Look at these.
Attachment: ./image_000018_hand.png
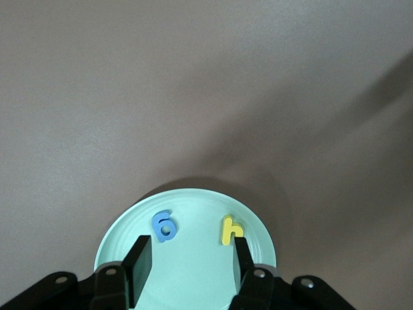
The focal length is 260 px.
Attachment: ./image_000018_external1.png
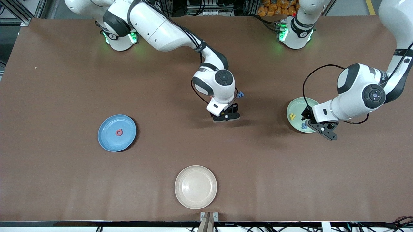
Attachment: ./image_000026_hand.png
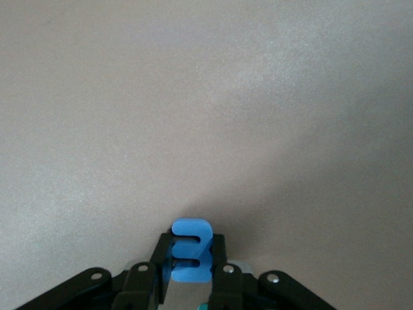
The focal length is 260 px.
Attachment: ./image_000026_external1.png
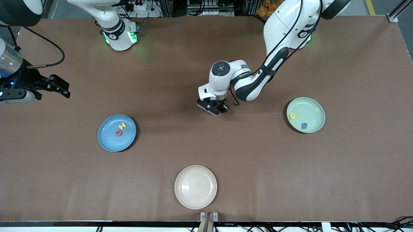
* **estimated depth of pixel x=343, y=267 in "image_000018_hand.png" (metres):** 0.332
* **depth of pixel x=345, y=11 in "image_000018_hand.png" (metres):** 0.281
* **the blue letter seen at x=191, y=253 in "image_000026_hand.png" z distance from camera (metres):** 0.151
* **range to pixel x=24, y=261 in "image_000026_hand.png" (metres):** 0.162
